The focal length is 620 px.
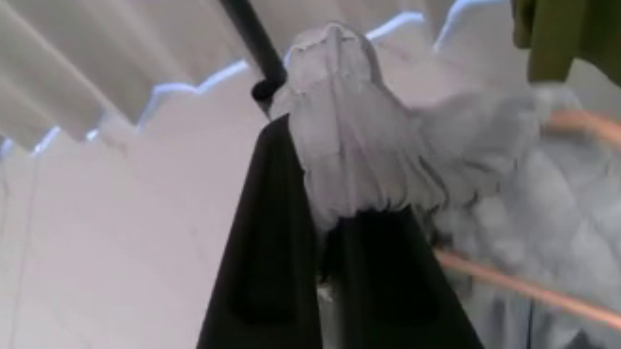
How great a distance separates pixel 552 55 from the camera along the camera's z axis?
0.742 meters

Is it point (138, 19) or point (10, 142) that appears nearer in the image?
point (138, 19)

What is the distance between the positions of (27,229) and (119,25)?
610 mm

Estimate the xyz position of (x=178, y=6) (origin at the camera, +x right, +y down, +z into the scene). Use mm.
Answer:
(-300, -380, 1350)

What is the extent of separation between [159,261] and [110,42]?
53.7 centimetres

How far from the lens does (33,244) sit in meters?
1.542

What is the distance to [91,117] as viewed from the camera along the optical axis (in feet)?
5.327

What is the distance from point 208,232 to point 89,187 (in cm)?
39.8

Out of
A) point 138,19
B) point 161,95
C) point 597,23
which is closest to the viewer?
point 597,23

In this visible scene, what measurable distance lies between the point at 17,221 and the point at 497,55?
1283 mm

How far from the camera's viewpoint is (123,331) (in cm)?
135.7

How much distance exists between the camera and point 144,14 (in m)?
1.350

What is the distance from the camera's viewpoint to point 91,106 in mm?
1590

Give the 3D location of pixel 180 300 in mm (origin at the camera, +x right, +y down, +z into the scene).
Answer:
(-291, 281, 1350)

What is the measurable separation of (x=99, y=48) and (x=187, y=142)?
32.0 centimetres

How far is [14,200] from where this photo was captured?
5.353 feet

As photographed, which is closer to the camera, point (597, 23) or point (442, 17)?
point (597, 23)

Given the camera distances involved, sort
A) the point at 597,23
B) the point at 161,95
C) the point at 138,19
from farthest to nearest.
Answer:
the point at 161,95
the point at 138,19
the point at 597,23

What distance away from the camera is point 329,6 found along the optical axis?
1425 millimetres

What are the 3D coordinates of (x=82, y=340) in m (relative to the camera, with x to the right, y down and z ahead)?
(-0.525, 0.382, 1.373)

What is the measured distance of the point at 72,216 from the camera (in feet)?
5.078

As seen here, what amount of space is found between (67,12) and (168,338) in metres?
0.755
